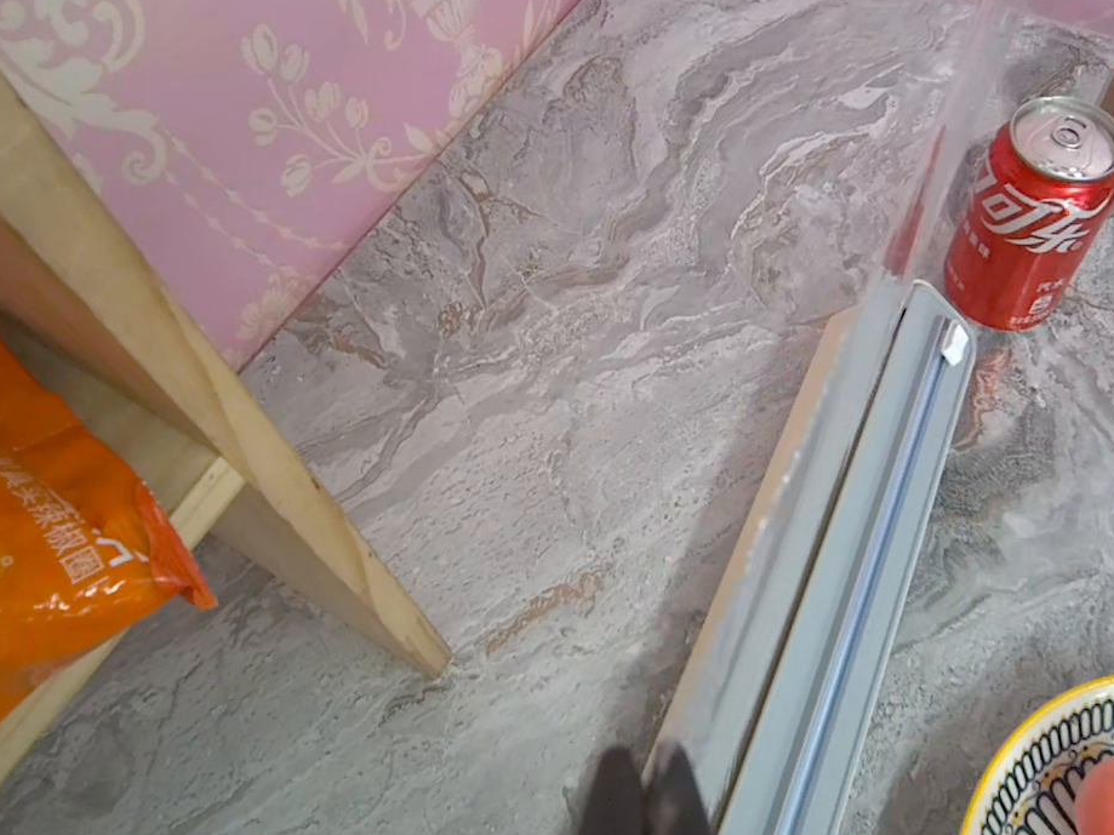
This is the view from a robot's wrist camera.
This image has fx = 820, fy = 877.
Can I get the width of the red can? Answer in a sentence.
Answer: A grasp on the red can requires a jaw opening of about 6.0 cm.
